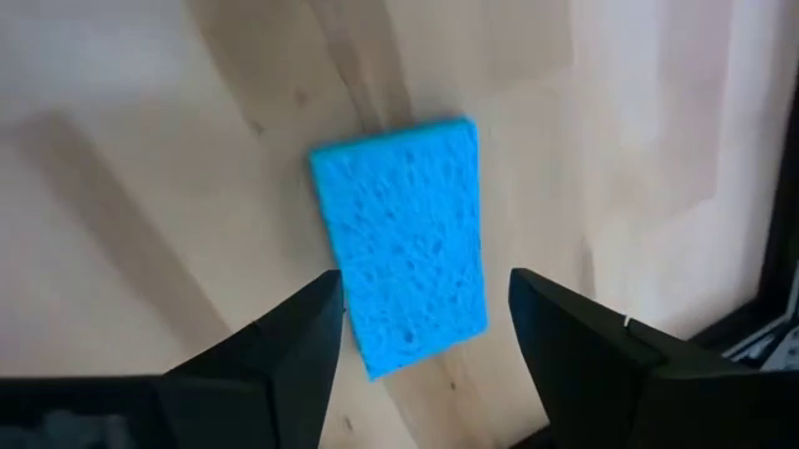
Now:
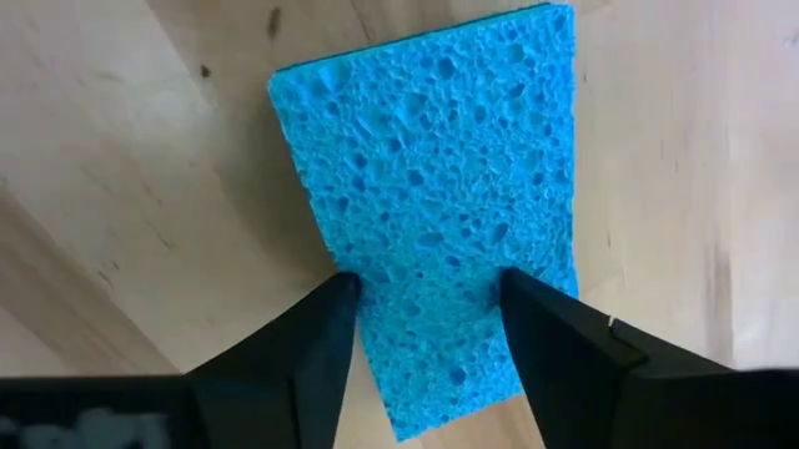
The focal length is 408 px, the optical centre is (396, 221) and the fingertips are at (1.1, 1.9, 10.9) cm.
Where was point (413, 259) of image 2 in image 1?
[387, 263]
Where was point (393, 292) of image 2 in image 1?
[374, 284]
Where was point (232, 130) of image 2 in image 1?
[275, 174]
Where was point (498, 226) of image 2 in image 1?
[436, 242]
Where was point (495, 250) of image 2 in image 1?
[434, 256]
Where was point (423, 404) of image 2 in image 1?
[388, 357]
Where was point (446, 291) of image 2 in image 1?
[404, 282]
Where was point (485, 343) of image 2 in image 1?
[426, 315]
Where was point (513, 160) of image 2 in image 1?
[445, 205]
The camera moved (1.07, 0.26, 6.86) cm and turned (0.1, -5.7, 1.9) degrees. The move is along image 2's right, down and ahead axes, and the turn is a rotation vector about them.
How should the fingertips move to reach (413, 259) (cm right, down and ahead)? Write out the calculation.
In image 1: (387, 263)
Lens distortion: small, but the point shifts too little to triangulate reliably
Depth ≈ 9.5 cm
Right of the camera = (x − centre x) × depth / focal length = (413 − 396) × 9.5 / 408 = 0.4 cm
Down from the camera = (y − centre y) × depth / focal length = (259 − 221) × 9.5 / 408 = 0.9 cm
Offset = (right, down, depth) − fingertips = (0.4, 0.9, 9.5) − (1.1, 1.9, 10.9) = (-0.7, -1.0, -1.4) cm
Would closing now pinch that exact spot? maybe
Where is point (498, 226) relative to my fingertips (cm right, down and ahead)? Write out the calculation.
In image 1: (436, 242)
Lens distortion: small, but the point shifts too little to triangulate reliably
Depth ≈ 9.6 cm
Right of the camera = (x − centre x) × depth / focal length = (498 − 396) × 9.6 / 408 = 2.4 cm
Down from the camera = (y − centre y) × depth / focal length = (226 − 221) × 9.6 / 408 = 0.1 cm
Offset = (right, down, depth) − fingertips = (2.4, 0.1, 9.6) − (1.1, 1.9, 10.9) = (1.3, -1.8, -1.3) cm
Would closing now pinch that exact spot? no
